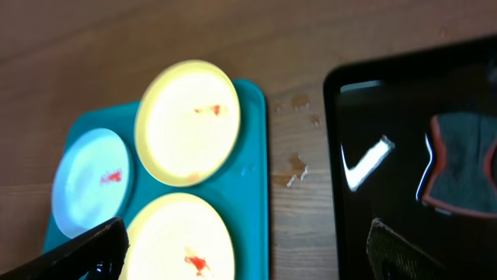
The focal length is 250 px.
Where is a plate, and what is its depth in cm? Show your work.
Pixel: (187, 124)
Edge pixels: (167, 183), (207, 62)
Apparent size = sqrt((207 - 167)^2 + (183 - 62)^2) = 127 px
Real size: about 18.4 cm
Distance from the camera = focal length * real size / apparent size = 250 * 18.4 / 127 = 36.2 cm
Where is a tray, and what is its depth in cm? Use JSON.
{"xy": [234, 190], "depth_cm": 33.6}
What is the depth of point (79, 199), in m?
0.45
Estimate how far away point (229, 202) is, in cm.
33.4
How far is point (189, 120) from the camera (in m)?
0.38
